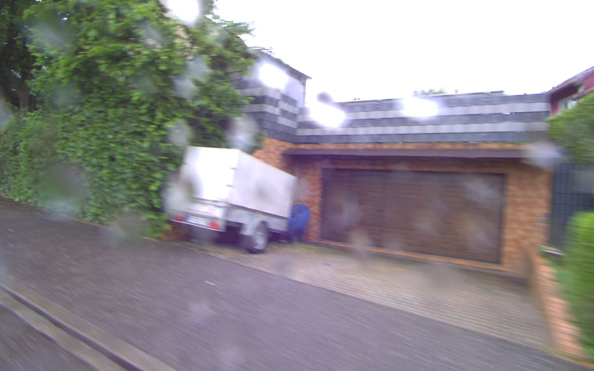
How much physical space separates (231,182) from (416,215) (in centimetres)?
516

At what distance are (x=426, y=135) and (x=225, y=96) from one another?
5016 millimetres

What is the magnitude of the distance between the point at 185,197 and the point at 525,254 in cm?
699

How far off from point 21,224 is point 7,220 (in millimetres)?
378

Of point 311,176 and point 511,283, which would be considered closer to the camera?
point 511,283

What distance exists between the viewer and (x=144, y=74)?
5.69m

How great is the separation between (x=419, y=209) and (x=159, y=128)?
6266 mm

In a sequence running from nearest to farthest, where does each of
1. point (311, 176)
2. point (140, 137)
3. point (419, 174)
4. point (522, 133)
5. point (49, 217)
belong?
point (140, 137)
point (49, 217)
point (522, 133)
point (419, 174)
point (311, 176)

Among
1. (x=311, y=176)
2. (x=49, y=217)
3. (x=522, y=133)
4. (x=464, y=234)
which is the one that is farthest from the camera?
(x=311, y=176)

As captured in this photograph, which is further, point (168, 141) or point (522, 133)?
point (522, 133)

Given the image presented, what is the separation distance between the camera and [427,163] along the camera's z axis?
843 cm

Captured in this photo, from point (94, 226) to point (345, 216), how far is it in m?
6.04

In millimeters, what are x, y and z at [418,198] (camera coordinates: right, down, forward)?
(3064, 317, 8750)

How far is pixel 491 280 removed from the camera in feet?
21.1

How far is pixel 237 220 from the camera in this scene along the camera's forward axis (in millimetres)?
5933

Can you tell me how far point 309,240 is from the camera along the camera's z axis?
988cm

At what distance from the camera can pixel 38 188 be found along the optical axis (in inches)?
304

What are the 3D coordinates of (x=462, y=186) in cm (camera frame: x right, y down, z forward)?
(396, 3, 829)

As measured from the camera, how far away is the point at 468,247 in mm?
8175

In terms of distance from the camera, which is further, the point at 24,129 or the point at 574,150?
the point at 24,129

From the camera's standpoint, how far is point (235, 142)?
7.66 metres

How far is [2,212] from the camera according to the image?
7.02 m

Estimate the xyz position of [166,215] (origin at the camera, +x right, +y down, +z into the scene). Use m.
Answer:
(-2.31, 0.50, 6.23)
